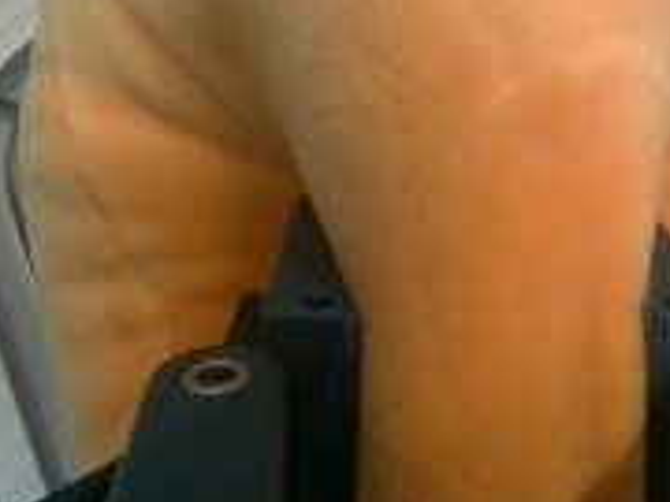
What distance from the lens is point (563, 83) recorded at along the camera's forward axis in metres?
0.07

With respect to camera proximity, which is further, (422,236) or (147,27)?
(147,27)

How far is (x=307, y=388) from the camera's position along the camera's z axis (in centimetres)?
7.9

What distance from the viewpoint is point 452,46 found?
0.07m

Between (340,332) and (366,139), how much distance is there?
0.061 feet

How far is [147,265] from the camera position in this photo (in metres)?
0.11

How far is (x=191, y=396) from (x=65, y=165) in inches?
1.89

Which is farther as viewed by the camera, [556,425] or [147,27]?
[147,27]

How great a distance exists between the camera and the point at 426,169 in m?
0.07

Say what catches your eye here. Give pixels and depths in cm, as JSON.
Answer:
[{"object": "plush toy", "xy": [437, 128], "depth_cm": 7.4}]

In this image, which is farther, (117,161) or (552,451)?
(117,161)

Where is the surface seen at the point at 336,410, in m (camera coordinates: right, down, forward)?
(0.000, 0.016, 0.080)

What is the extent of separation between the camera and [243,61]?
0.09m

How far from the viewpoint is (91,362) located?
0.405 feet

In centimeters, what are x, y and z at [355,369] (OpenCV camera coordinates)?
(0.2, 1.2, 7.9)

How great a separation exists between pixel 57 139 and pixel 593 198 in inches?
2.70

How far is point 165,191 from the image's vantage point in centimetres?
10.6

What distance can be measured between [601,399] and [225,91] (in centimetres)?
5.4
